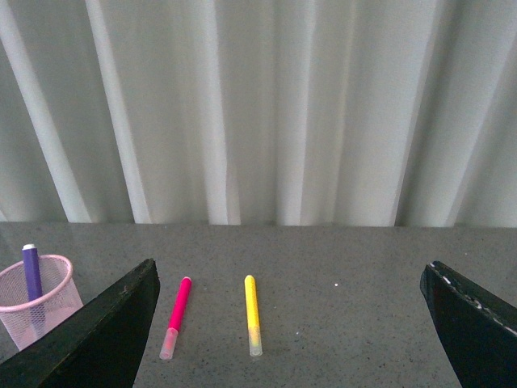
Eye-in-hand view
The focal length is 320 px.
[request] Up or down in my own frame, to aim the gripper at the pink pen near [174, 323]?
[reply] down
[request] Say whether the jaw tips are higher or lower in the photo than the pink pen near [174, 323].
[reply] higher
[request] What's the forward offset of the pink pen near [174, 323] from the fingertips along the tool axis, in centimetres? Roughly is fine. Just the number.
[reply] 21
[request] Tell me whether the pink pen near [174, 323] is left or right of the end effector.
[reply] left
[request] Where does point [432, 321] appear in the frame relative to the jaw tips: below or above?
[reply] below
